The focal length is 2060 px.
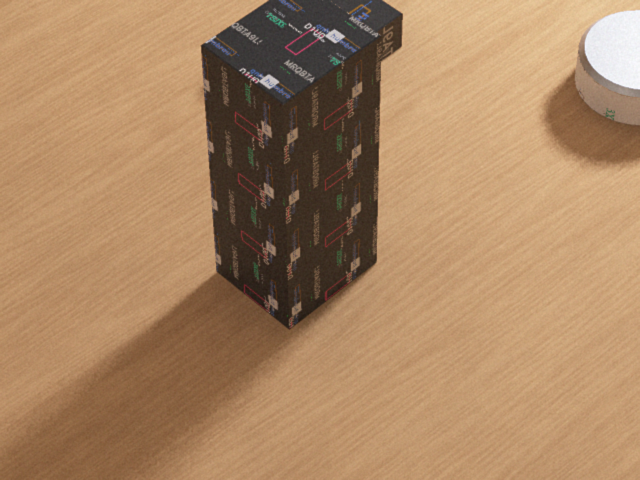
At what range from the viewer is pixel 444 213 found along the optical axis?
135.0 cm

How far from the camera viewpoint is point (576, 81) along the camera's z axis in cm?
141.6

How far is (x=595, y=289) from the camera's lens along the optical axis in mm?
1307

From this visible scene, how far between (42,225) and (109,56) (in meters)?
0.161

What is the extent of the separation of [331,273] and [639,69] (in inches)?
10.56

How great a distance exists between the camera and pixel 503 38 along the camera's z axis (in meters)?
1.458

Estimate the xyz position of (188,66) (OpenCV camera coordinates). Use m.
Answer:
(-0.092, -0.121, 1.441)

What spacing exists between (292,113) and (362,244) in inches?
6.65

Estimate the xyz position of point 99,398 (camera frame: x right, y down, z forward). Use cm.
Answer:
(-13.4, 9.6, 125.3)

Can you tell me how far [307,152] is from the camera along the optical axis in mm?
1183

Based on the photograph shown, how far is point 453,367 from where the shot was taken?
1.267 m

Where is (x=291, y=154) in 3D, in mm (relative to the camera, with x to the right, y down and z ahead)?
(-16, -49, 1171)

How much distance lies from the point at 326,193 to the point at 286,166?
0.057 m

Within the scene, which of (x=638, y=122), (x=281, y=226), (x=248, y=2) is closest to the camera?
(x=281, y=226)

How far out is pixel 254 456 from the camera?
1.224 m

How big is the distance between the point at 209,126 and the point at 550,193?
10.43 inches

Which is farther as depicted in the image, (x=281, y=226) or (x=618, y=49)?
(x=618, y=49)

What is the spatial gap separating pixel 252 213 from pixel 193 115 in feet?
0.636

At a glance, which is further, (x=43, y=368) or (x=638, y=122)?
(x=638, y=122)

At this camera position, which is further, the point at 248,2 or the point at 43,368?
the point at 248,2

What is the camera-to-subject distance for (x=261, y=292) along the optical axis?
4.218 ft

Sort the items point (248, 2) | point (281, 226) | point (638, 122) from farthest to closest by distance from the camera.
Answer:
point (248, 2)
point (638, 122)
point (281, 226)

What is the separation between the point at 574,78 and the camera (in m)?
1.431
